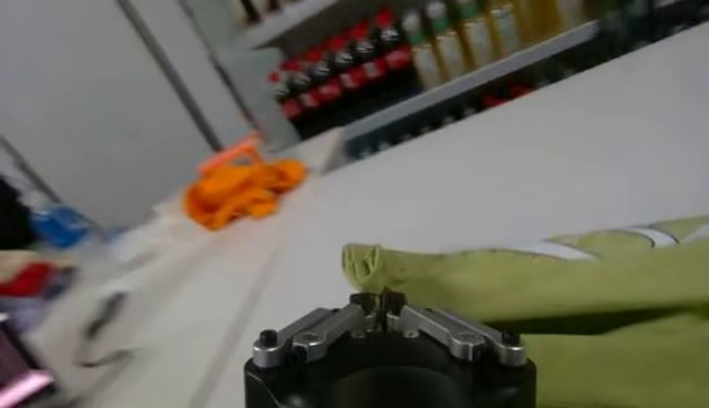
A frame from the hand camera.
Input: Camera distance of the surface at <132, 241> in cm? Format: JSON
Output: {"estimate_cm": 92.0}
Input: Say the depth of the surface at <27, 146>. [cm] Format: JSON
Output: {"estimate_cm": 196.5}
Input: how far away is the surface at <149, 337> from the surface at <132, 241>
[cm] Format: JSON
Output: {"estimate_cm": 56.1}
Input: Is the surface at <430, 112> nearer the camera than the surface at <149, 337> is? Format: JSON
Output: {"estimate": false}
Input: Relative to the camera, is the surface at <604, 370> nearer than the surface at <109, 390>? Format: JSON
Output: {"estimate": true}
